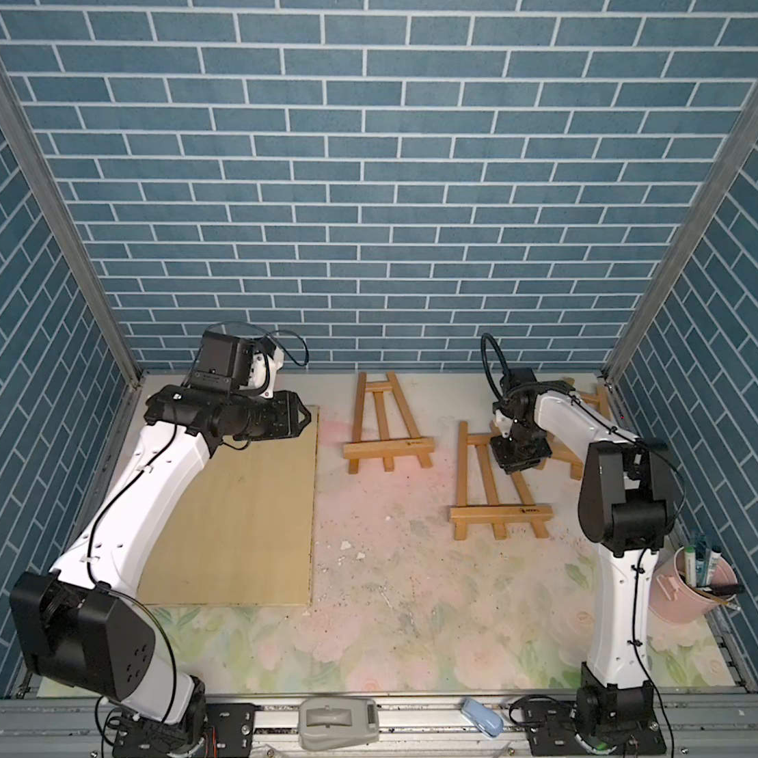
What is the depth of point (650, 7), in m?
0.72
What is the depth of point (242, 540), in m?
0.93
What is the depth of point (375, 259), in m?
1.03
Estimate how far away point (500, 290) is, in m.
1.09
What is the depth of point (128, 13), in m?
0.72
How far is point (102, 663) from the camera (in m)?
0.42
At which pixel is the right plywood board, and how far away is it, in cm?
(241, 533), 94.0 cm
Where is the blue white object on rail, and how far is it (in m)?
(485, 718), 0.752 m
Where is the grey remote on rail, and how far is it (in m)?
(325, 724), 0.719 m
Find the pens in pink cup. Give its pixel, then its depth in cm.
(701, 560), 82.4 cm
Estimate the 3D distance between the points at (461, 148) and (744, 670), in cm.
102.2
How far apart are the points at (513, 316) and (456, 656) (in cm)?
72.4
